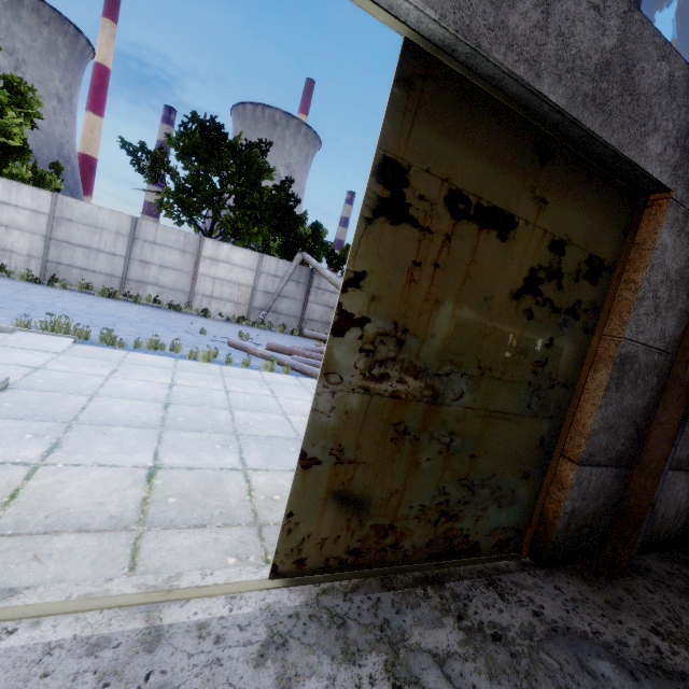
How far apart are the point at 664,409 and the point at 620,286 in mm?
1524

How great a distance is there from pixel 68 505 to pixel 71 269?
1612 centimetres

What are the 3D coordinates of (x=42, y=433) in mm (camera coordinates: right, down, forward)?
(-3431, 1009, 3914)

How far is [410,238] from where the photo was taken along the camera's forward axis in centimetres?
246

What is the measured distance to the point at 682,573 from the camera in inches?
167

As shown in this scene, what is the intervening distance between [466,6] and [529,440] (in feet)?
11.4

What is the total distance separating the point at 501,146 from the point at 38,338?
8.65 metres

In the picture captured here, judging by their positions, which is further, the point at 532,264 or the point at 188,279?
the point at 188,279

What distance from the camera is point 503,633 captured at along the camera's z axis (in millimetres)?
2678

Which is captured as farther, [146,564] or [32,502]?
[32,502]

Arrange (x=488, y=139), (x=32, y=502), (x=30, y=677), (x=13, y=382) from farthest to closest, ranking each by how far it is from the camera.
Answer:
(x=13, y=382)
(x=32, y=502)
(x=488, y=139)
(x=30, y=677)

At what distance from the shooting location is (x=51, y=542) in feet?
8.47

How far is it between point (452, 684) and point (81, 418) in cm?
483

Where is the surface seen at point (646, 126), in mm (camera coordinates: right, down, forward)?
(2500, -1805, 2852)

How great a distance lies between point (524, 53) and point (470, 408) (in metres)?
2.60

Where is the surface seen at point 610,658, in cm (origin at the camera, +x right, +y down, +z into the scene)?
(209, 246, 271)

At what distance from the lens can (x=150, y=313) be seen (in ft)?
44.8

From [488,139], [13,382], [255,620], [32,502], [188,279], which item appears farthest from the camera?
[188,279]

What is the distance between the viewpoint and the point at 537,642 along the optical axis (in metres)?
2.68

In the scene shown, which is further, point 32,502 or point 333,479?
point 32,502

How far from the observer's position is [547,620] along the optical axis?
292 centimetres

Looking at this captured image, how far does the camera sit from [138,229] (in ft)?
52.0

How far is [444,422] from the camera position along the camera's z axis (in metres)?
2.95
